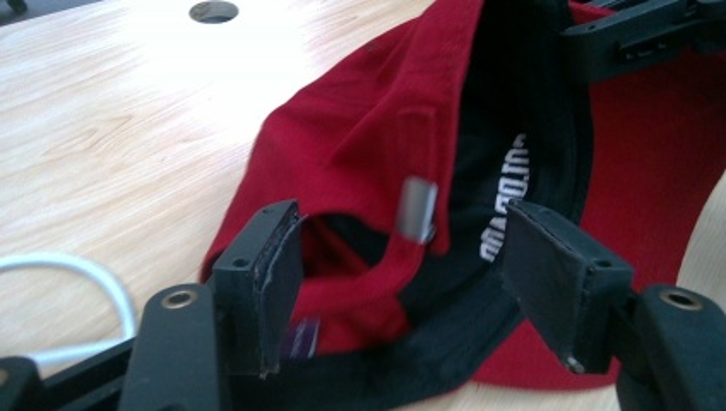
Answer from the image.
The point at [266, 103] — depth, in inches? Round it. about 12 inches
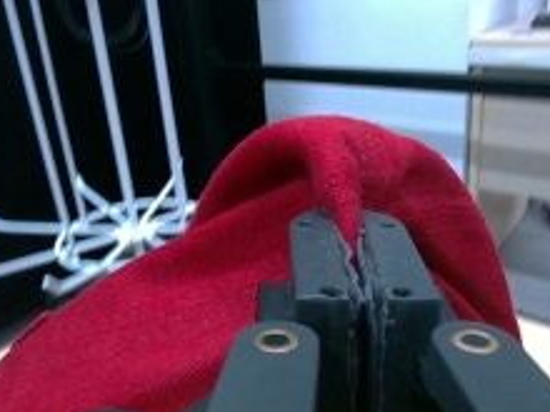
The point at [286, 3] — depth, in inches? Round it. about 69 inches
